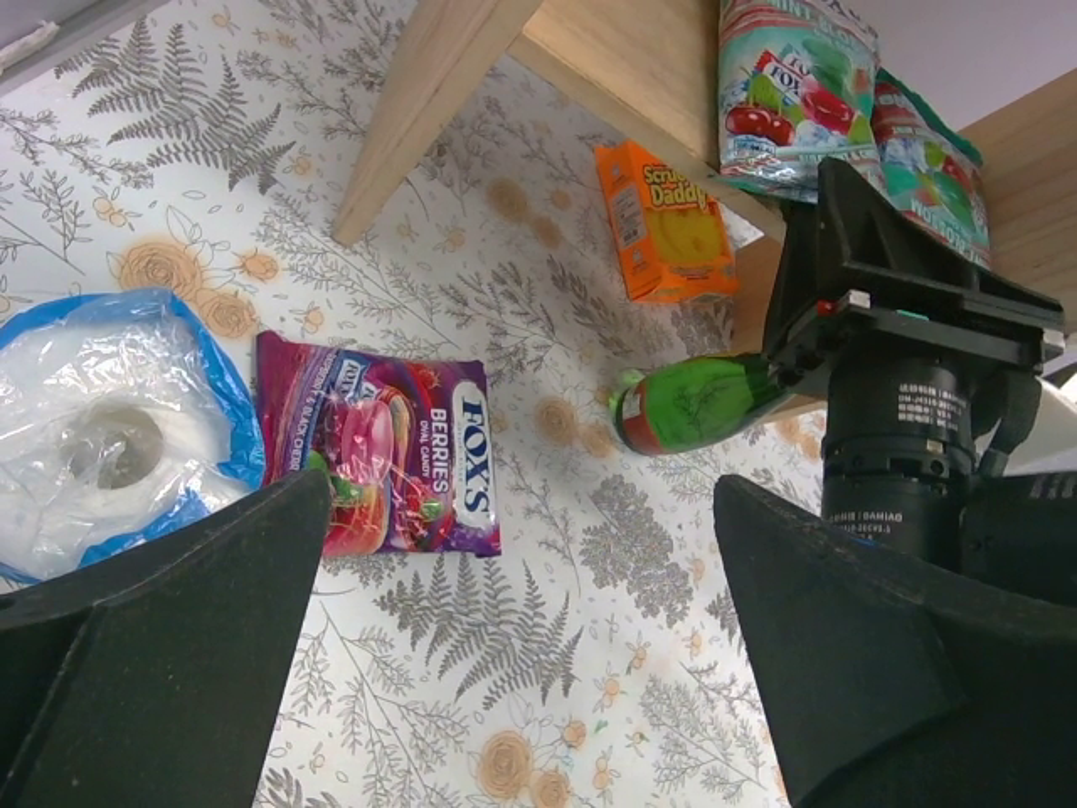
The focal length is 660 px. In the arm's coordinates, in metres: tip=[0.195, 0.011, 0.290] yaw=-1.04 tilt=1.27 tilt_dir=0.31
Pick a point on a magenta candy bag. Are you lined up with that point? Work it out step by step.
Magenta candy bag: pixel (397, 428)
Where the gripper would land if lowered straight down: (242, 568)
Offset right in the image ≈ 0.071 m
Offset up in the image ≈ 0.085 m
Image right, in the arm's axes = (cos(yaw), sin(yaw)) = (cos(-1.04), sin(-1.04)) = (0.506, -0.862)
Image up, in the arm's axes = (-sin(yaw), cos(yaw)) = (0.862, 0.506)
Move = offset right · image right + offset up · image up = 0.071 · (0.506, -0.862) + 0.085 · (0.862, 0.506) = (0.109, -0.018) m
Target = tip + move = (0.195, 0.011) + (0.109, -0.018) = (0.304, -0.007) m
Distance to move = √(0.109² + (-0.018)²) = 0.110 m
Lined up (within 0.02 m)? 0.110 ≥ 0.02, so no
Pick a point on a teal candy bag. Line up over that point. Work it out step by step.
Teal candy bag: pixel (798, 59)
Where the gripper would land if lowered straight down: (242, 568)
Offset right in the image ≈ 0.174 m
Offset up in the image ≈ 0.240 m
Image right, in the arm's axes = (cos(yaw), sin(yaw)) = (cos(-1.04), sin(-1.04)) = (0.506, -0.862)
Image up, in the arm's axes = (-sin(yaw), cos(yaw)) = (0.862, 0.506)
Move = offset right · image right + offset up · image up = 0.174 · (0.506, -0.862) + 0.240 · (0.862, 0.506) = (0.295, -0.029) m
Target = tip + move = (0.195, 0.011) + (0.295, -0.029) = (0.490, -0.018) m
Distance to move = √(0.295² + (-0.029)²) = 0.296 m
Already lined up (within 0.02 m)? 0.296 ≥ 0.02, so no
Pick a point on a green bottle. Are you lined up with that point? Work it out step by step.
Green bottle: pixel (682, 408)
Where the gripper would land if lowered straight down: (242, 568)
Offset right in the image ≈ 0.267 m
Offset up in the image ≈ 0.121 m
Image right, in the arm's axes = (cos(yaw), sin(yaw)) = (cos(-1.04), sin(-1.04)) = (0.506, -0.862)
Image up, in the arm's axes = (-sin(yaw), cos(yaw)) = (0.862, 0.506)
Move = offset right · image right + offset up · image up = 0.267 · (0.506, -0.862) + 0.121 · (0.862, 0.506) = (0.239, -0.169) m
Target = tip + move = (0.195, 0.011) + (0.239, -0.169) = (0.434, -0.158) m
Distance to move = √(0.239² + (-0.169)²) = 0.293 m
Lined up (within 0.02 m)? 0.293 ≥ 0.02, so no
